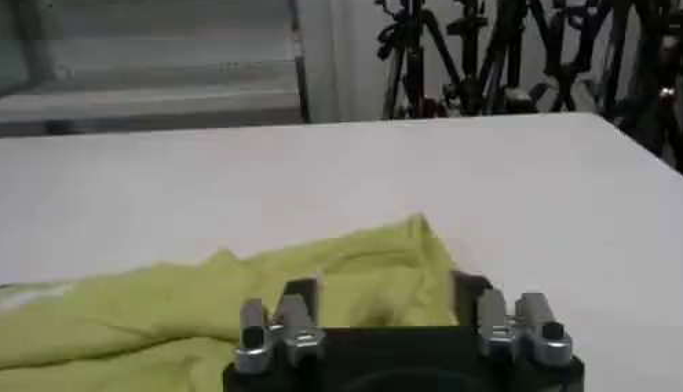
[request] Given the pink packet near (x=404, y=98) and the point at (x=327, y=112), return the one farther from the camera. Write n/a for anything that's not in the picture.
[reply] n/a
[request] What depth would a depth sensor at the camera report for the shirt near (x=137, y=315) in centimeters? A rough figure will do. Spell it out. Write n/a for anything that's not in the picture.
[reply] Twenty-nine centimetres
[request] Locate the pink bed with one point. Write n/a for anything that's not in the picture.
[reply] n/a
